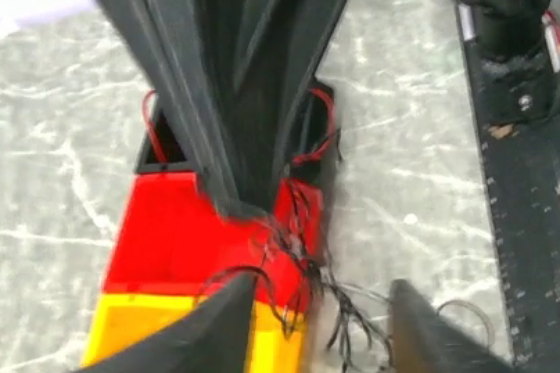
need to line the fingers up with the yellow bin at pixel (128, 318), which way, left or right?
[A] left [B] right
[A]
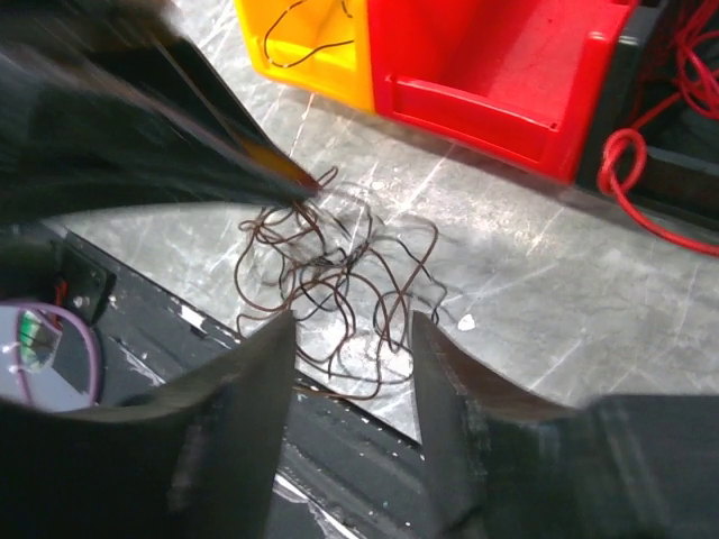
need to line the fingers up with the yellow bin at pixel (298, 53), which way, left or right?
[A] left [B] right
[A]
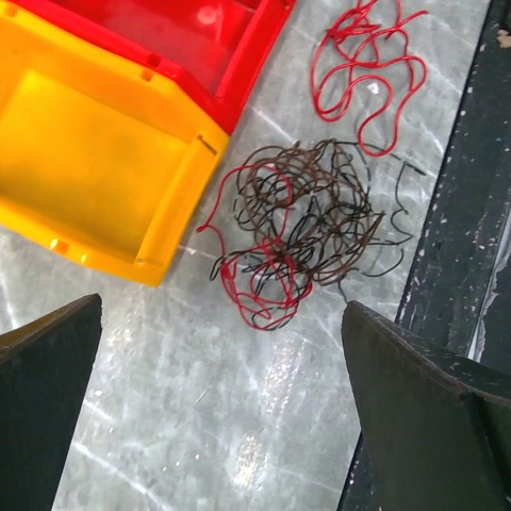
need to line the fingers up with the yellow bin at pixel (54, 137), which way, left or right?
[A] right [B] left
[B]
